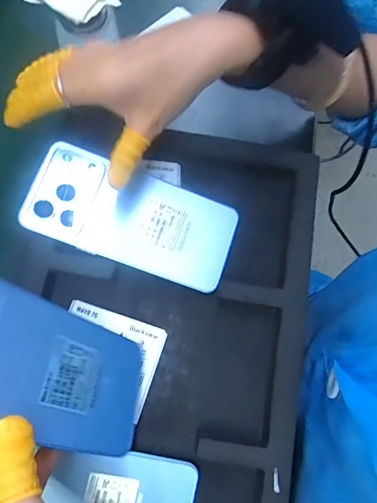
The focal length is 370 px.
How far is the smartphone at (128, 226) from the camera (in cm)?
30.0
